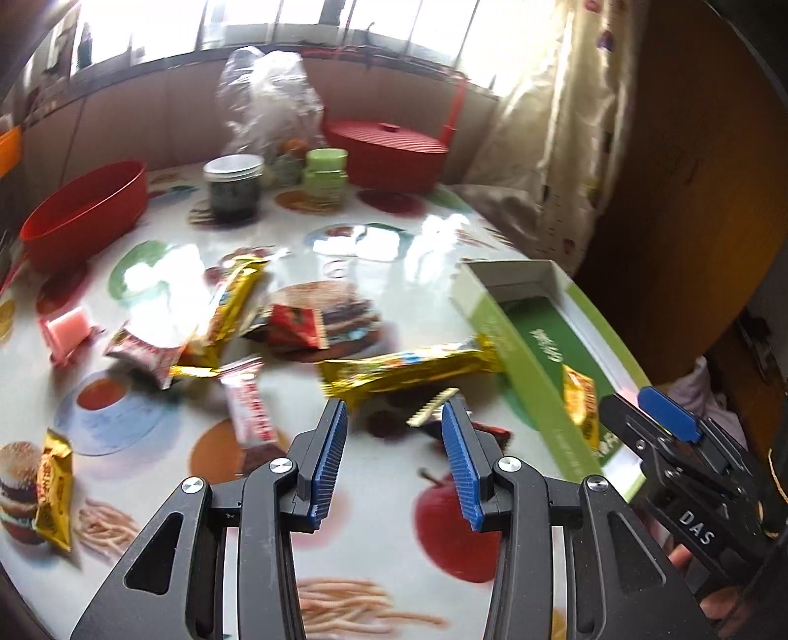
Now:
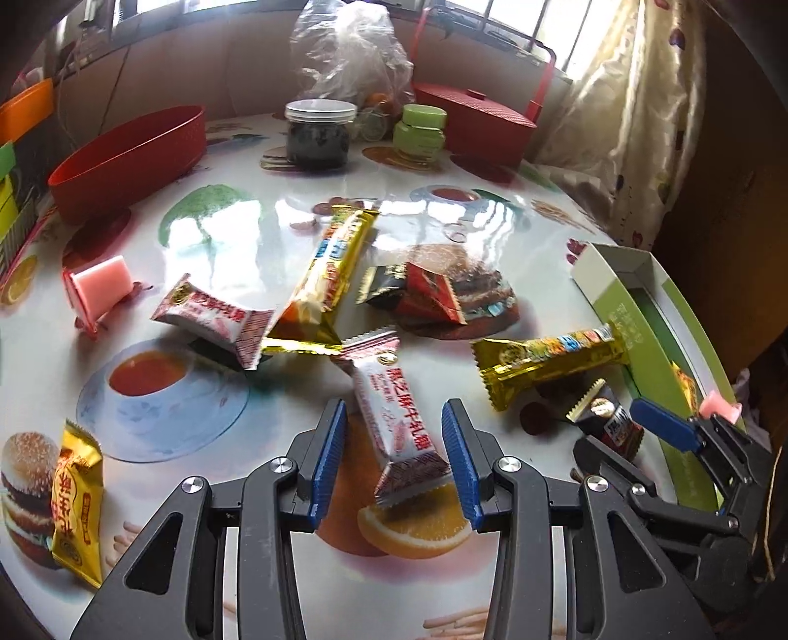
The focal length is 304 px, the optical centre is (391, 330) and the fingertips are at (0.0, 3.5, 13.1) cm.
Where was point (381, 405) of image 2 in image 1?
[238, 409]
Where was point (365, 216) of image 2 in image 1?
[253, 266]
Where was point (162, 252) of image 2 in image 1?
[111, 301]
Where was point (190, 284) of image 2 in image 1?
[126, 329]
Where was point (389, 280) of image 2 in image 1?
[260, 318]
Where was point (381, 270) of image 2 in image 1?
[259, 310]
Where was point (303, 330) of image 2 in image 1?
[193, 360]
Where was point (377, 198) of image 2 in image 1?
[275, 244]
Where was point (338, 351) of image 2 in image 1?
[216, 374]
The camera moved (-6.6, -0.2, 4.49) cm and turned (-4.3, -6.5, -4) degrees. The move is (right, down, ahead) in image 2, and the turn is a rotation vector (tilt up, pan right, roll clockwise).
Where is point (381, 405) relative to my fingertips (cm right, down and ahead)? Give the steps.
Match in image 1: (238, 409)
Lens distortion: too large to triangulate
Estimated depth ≈ 11.7 cm
Right of the camera = (x − centre x) × depth ÷ focal length = (381 − 391) × 11.7 ÷ 304 = -0.4 cm
Down from the camera = (y − centre y) × depth ÷ focal length = (405 − 330) × 11.7 ÷ 304 = 2.9 cm
From the fingertips = (right, down, depth) − fingertips = (-0.4, 2.9, 11.7) − (0.0, 3.5, 13.1) = (-0.4, -0.6, -1.4) cm
Between the fingers? yes
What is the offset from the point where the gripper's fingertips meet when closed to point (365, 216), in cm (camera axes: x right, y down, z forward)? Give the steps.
Match in image 1: (253, 266)
Lens distortion: too large to triangulate
Estimated depth ≈ 19.1 cm
Right of the camera ≈ -1.7 cm
Down from the camera ≈ -7.6 cm
From the fingertips = (right, down, depth) − fingertips = (-1.7, -7.6, 19.1) − (0.0, 3.5, 13.1) = (-1.7, -11.1, 6.0) cm
Between the fingers? no
